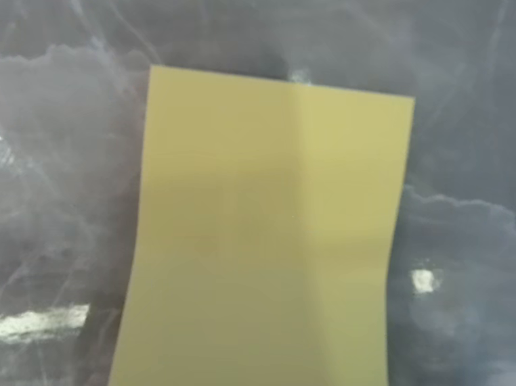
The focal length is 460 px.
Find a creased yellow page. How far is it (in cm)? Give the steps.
Location: (255, 301)
Opposite edges: (127, 289), (386, 321)
Size in pixels = √((386 - 127)² + (321 - 289)²) = 261 px
Real size ≈ 5.3 cm
Depth = focal length · real size / size in pixels = 460 · 5.3 / 261 = 9.3 cm
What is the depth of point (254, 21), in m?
0.095
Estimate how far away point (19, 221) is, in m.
0.102
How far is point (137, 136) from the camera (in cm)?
9.9
